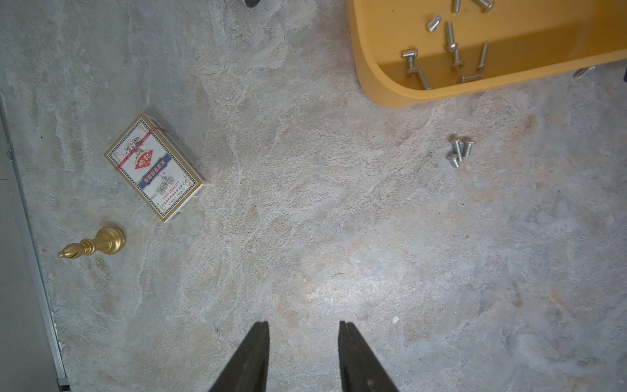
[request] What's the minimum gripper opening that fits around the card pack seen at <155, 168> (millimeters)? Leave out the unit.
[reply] 59
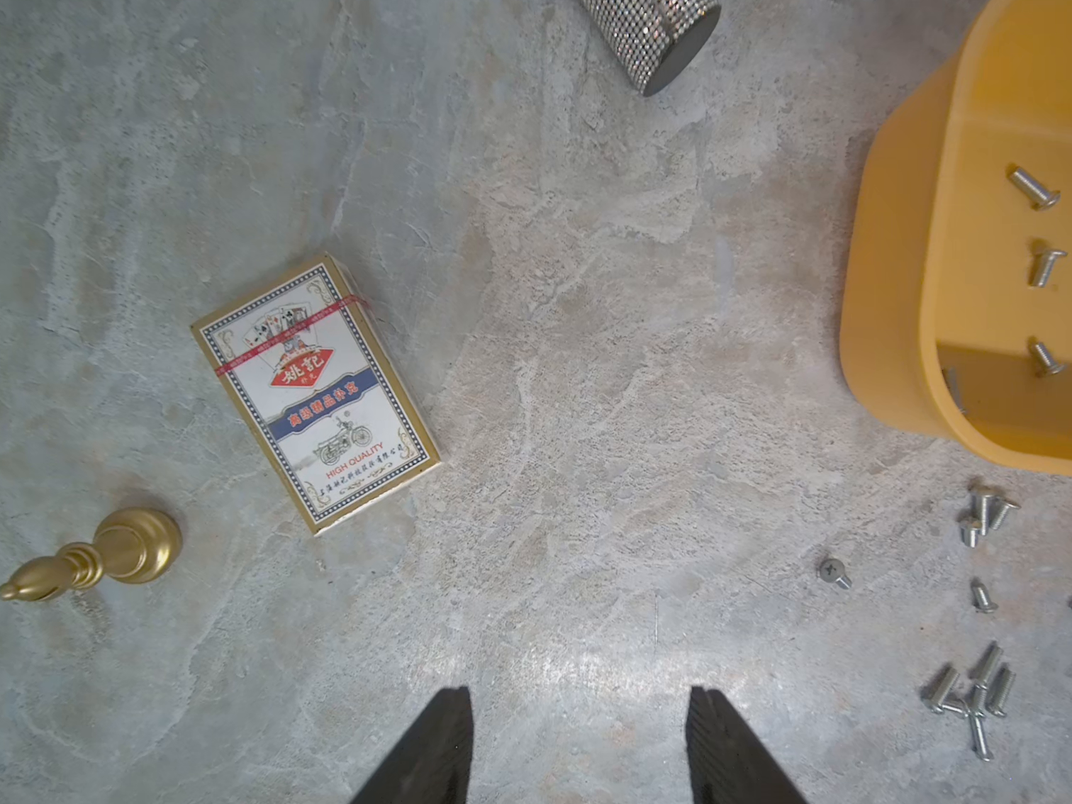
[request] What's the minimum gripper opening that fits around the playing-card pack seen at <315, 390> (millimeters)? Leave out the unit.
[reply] 57
